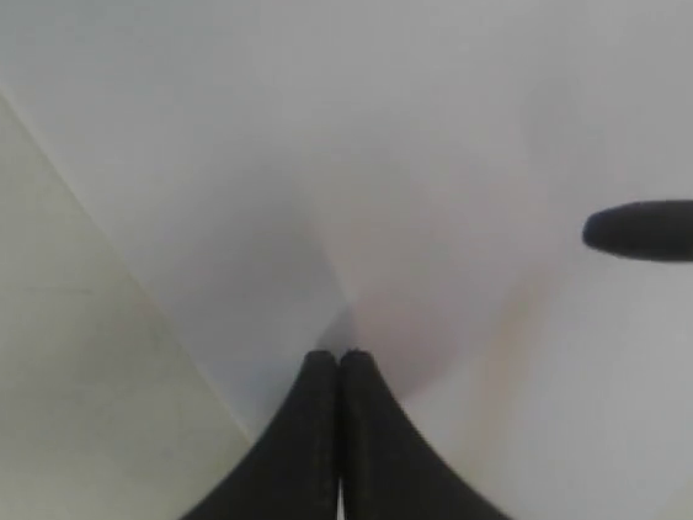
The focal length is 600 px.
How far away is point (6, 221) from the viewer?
0.097 metres

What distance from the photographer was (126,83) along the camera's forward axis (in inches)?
4.01

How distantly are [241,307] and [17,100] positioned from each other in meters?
0.052

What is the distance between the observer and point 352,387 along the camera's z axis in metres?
0.100

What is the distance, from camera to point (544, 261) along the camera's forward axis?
0.151 metres

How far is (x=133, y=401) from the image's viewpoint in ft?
0.362

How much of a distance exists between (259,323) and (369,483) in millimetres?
51

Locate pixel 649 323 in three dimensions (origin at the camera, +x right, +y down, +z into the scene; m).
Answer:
(0.083, 0.017, 0.171)

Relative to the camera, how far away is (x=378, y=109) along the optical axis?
125 millimetres

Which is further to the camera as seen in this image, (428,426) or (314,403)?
(428,426)

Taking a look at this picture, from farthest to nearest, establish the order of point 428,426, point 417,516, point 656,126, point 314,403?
point 656,126 > point 428,426 > point 314,403 > point 417,516

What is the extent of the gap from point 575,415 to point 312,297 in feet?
0.275

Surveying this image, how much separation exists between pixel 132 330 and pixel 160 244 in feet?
0.053

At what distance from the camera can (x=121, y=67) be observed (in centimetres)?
10.1

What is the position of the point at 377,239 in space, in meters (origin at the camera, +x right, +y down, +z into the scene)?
(0.007, -0.004, 0.129)

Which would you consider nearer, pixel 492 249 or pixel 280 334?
pixel 280 334

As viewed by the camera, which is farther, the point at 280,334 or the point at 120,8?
the point at 280,334

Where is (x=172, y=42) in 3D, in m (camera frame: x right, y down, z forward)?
(-0.030, -0.038, 0.104)

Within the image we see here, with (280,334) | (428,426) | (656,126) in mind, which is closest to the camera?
(280,334)

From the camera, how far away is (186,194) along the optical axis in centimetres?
10.9

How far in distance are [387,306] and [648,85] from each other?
0.301 feet

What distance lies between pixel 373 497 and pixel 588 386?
0.110 m

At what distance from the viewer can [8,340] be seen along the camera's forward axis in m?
0.100
